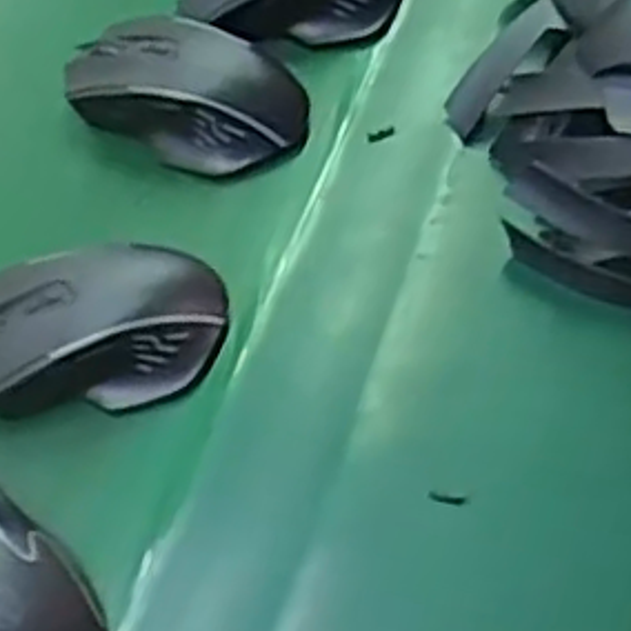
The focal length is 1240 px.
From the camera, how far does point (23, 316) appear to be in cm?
50.9

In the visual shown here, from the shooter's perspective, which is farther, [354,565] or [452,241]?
[452,241]

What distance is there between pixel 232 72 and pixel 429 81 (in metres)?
0.100

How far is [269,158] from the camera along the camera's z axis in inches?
23.21

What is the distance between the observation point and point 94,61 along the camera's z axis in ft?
1.945

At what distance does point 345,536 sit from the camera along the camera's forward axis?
0.467 meters

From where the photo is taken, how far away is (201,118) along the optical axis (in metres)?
0.576

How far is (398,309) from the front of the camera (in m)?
0.520

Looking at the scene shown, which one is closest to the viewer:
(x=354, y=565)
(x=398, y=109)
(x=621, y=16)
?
(x=354, y=565)

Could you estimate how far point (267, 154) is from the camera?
0.586 meters

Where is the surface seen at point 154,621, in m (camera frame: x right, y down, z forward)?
(-0.058, 0.111, 0.453)

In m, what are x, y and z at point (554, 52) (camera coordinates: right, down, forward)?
(0.111, -0.122, 0.566)

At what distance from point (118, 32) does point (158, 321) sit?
16.8 cm

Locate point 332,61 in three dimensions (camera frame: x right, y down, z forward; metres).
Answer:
(0.009, -0.130, 0.627)

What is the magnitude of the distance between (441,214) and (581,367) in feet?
0.307

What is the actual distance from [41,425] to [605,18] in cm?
30.1

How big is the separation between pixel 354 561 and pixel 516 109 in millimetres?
223

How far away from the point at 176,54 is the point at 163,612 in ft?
0.861

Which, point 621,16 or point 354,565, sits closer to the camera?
point 354,565

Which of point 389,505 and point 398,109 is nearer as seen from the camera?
point 389,505

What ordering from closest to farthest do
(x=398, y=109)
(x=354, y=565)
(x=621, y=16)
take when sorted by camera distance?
(x=354, y=565) → (x=621, y=16) → (x=398, y=109)

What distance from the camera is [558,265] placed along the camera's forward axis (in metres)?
0.524

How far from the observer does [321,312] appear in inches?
21.27
